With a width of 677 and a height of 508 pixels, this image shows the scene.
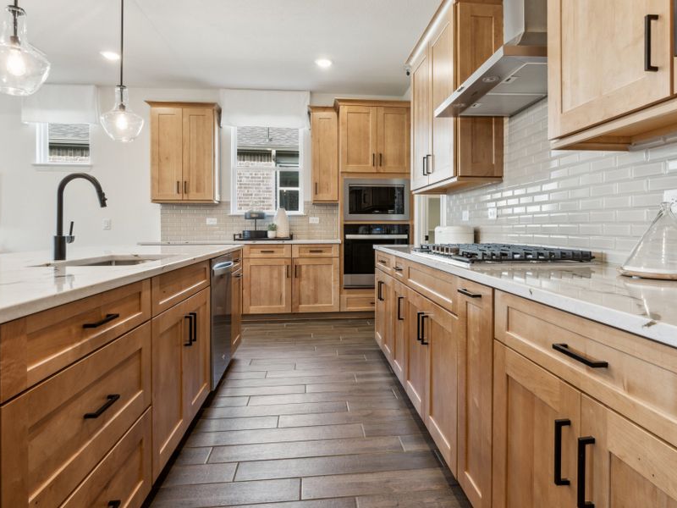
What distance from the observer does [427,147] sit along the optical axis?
10.1 feet

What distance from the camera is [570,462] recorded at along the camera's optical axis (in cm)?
87

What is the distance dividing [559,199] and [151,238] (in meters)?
4.77

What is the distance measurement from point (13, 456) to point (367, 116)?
4.63 metres

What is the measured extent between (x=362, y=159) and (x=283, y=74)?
1.30 metres

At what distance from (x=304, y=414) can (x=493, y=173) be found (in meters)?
1.84

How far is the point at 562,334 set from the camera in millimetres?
896

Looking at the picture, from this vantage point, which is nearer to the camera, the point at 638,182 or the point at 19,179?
the point at 638,182

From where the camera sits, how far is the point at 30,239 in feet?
17.3

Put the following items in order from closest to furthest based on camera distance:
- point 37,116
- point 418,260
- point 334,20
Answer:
point 418,260 < point 334,20 < point 37,116

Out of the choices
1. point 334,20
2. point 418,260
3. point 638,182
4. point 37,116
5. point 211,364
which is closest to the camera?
point 638,182

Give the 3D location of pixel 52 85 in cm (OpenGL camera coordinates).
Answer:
(-337, 199, -512)

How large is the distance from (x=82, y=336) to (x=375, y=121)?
4.31m

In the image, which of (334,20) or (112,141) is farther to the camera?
(112,141)

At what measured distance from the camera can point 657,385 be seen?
0.63 m

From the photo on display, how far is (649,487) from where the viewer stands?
653 millimetres

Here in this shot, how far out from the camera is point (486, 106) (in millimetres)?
2293

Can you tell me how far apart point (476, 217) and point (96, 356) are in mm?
2477

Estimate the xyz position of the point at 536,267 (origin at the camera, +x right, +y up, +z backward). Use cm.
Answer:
(71, -5, -146)

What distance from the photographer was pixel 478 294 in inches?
52.6

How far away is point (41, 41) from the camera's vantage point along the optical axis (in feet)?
13.4

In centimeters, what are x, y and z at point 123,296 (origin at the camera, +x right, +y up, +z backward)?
(-67, -13, -134)
